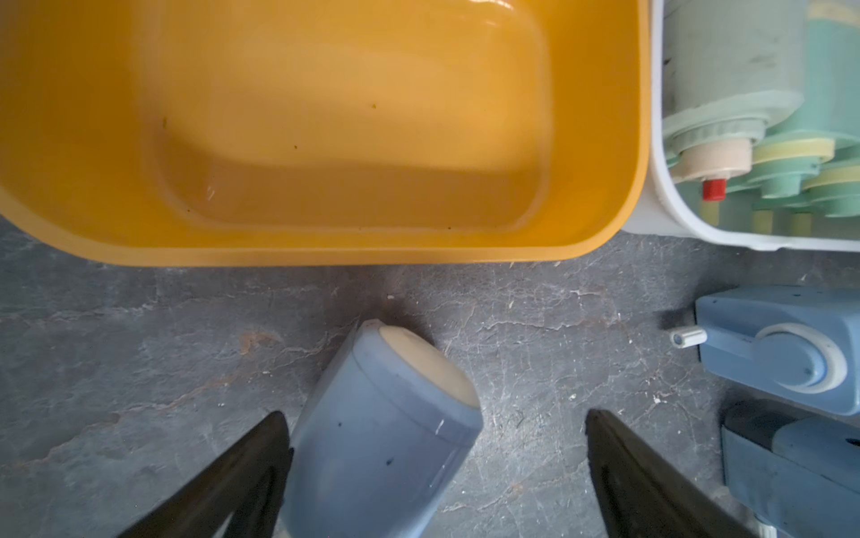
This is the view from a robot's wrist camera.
- Distance, please: fingertips to the blue sharpener located at (372, 441).
- approximately 1.9 cm
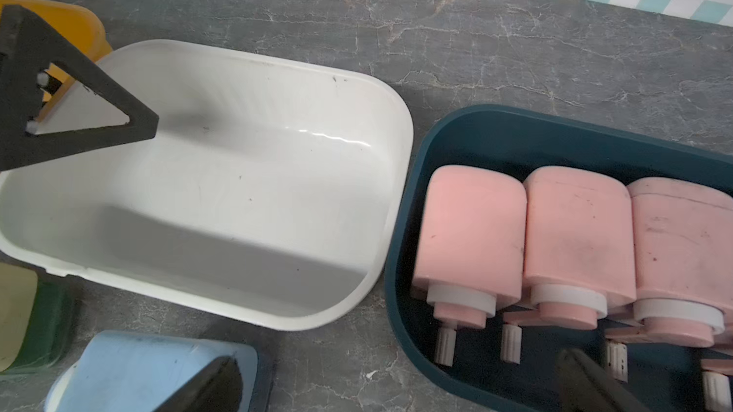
- Distance, please: fingertips to the dark blue box located at (481, 134).
- approximately 17.8 cm
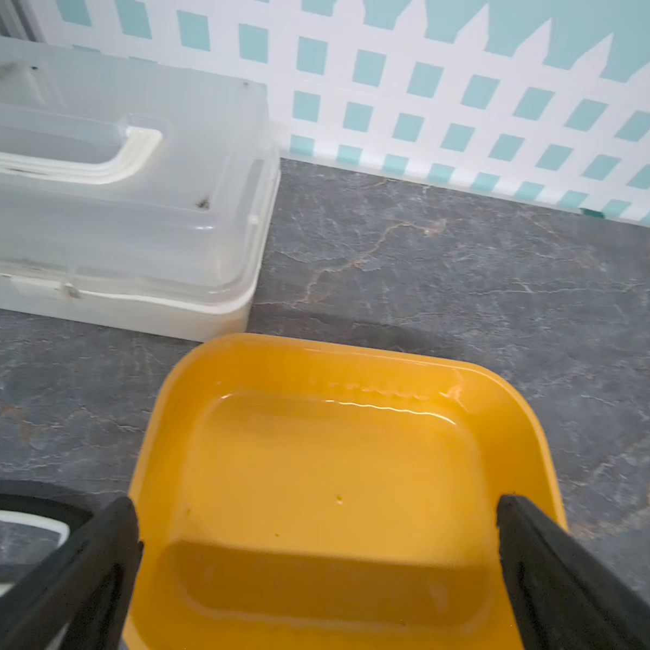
- Distance, please: fingertips to the yellow bin located at (350, 356).
- approximately 15.9 cm
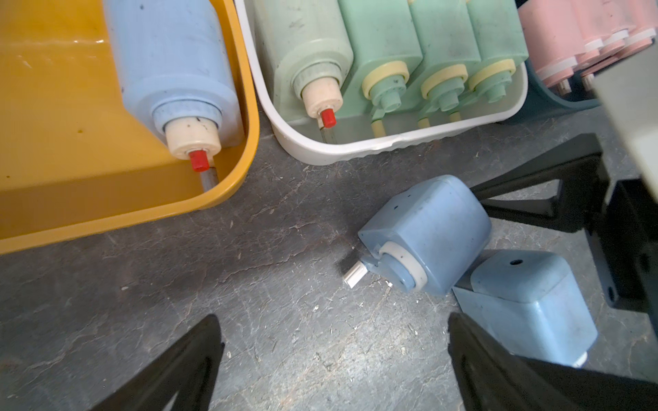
- Distance, please: fingertips to the blue sharpener located at (427, 235).
- approximately 8.4 cm
